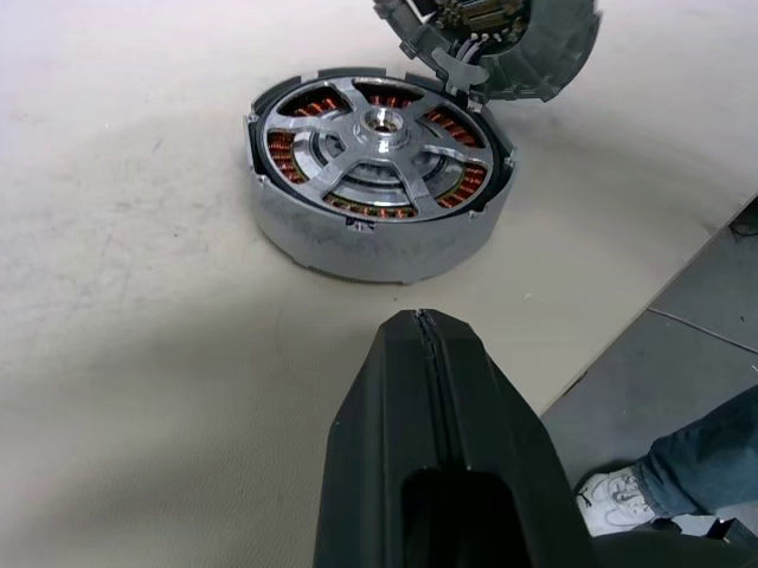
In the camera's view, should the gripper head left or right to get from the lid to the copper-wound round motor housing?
Left
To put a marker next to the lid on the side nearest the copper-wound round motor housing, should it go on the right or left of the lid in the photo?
Left
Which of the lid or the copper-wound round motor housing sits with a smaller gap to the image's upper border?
The lid
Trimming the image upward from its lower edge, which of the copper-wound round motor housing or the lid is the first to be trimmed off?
The copper-wound round motor housing
